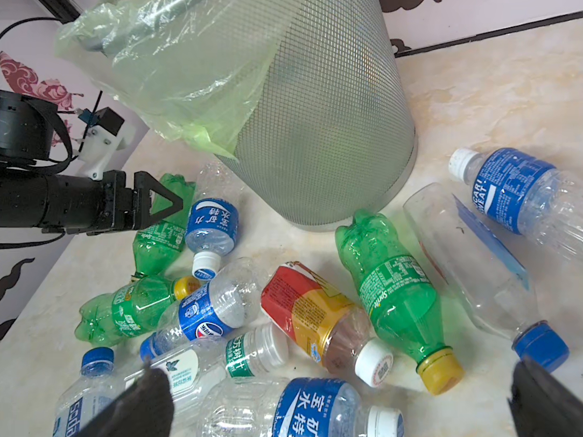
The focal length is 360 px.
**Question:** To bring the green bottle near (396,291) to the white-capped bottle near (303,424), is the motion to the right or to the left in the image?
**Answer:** left

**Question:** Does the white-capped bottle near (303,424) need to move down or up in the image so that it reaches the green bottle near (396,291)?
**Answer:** up

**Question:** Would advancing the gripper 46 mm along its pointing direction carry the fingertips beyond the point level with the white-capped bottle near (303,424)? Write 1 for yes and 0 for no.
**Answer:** 0

